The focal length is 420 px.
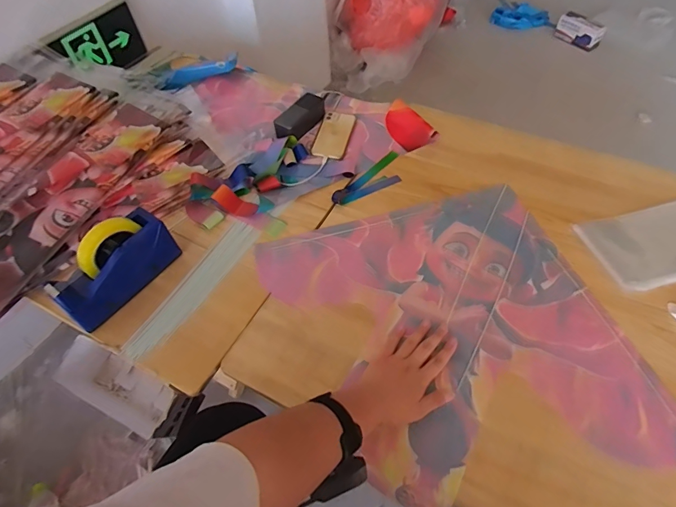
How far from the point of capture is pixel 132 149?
0.861 metres

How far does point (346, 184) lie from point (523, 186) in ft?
1.151

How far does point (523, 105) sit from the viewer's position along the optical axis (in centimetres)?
197.9

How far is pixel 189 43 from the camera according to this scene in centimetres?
131.7

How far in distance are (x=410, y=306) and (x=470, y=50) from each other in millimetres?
1847

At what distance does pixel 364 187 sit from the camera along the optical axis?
2.830 feet

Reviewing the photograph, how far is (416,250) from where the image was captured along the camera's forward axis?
0.762 m

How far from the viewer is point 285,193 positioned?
85.2cm

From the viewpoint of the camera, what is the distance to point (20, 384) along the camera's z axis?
3.777 feet

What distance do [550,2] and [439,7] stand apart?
0.791 m

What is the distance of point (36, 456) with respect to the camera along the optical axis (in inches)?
42.13

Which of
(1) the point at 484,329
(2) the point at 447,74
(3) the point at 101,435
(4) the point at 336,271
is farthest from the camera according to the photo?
(2) the point at 447,74

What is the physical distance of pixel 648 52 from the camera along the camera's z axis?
6.197 ft

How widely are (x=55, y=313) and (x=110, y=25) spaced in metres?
0.778

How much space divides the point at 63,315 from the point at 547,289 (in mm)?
846

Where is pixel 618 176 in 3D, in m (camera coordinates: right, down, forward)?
(0.532, -0.147, 0.794)

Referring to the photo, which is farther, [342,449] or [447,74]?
[447,74]

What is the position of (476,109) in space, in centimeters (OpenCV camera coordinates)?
(65.1, -67.8, 196.5)

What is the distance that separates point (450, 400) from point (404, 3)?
1.766 metres

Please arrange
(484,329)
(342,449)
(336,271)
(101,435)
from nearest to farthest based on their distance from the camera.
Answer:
(342,449)
(484,329)
(336,271)
(101,435)

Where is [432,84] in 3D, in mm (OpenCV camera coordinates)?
(441, -784, 1946)
